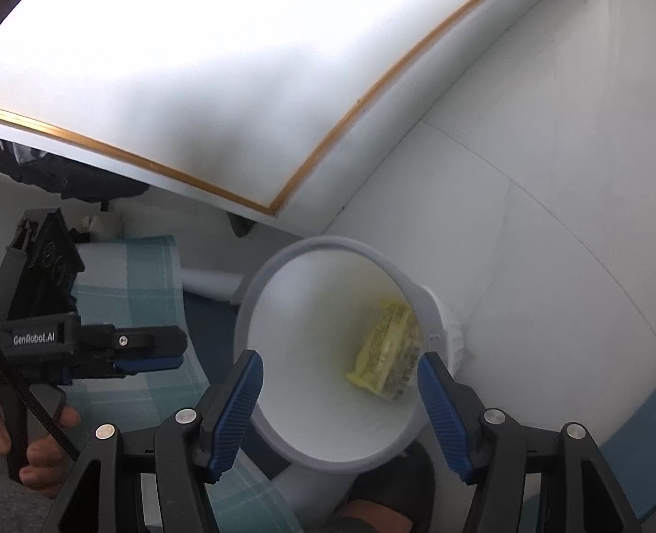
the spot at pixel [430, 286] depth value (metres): 0.413
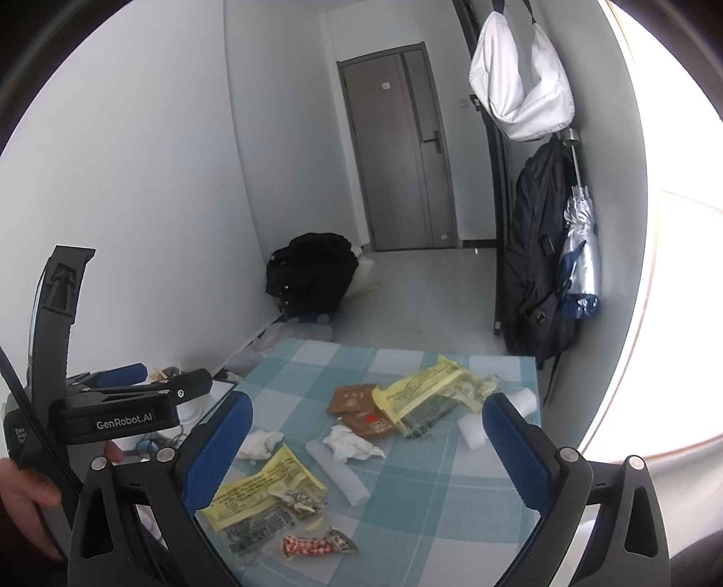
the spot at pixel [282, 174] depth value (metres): 1.523
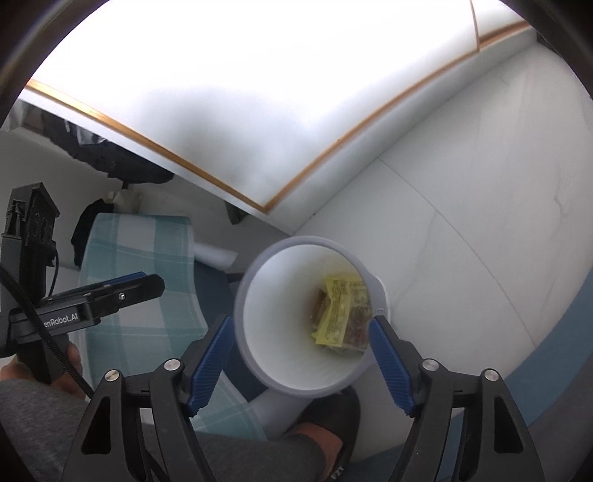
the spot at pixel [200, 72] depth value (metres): 0.201
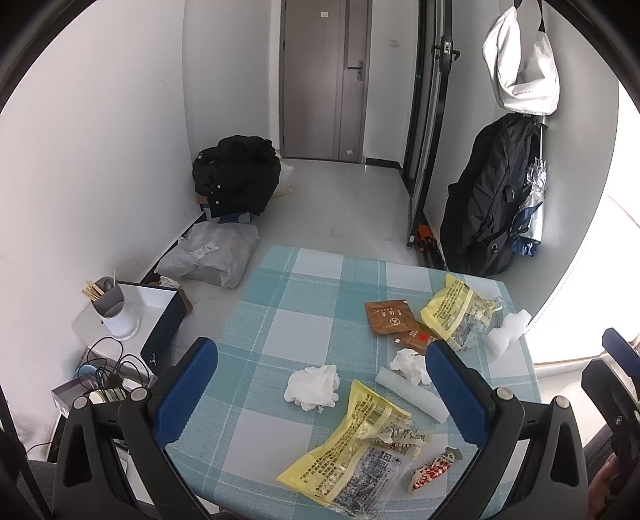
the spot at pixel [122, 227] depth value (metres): 0.705
